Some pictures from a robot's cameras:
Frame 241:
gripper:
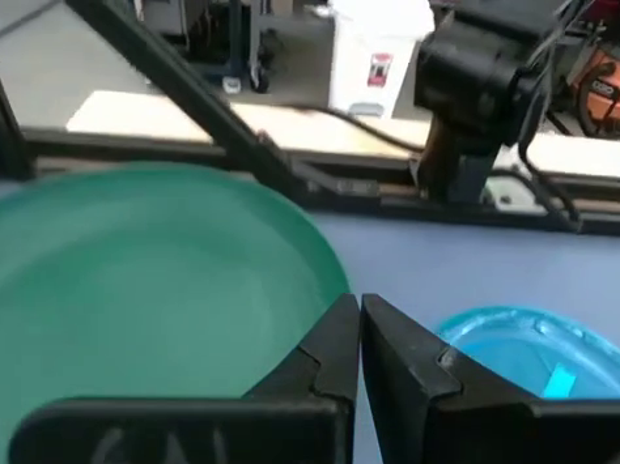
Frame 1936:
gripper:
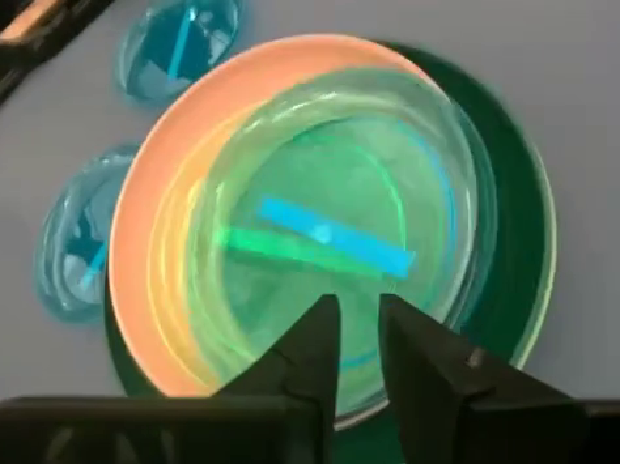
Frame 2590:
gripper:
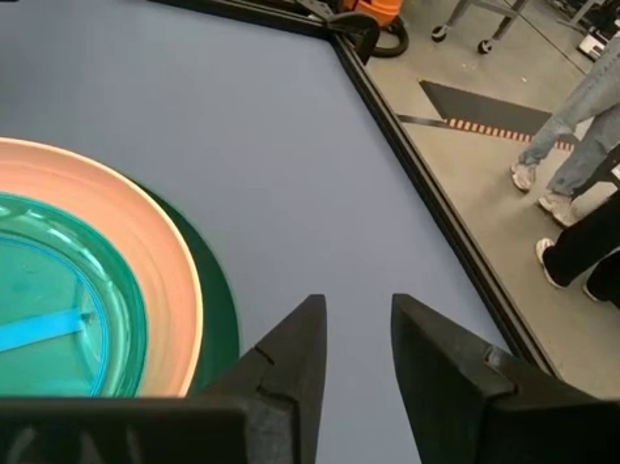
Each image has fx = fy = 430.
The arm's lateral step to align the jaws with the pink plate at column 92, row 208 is 13.2 centimetres to the left.
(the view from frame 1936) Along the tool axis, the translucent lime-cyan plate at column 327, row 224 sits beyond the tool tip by 10.9 centimetres.
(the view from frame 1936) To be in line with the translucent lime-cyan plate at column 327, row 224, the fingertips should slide 0.6 centimetres to the left.
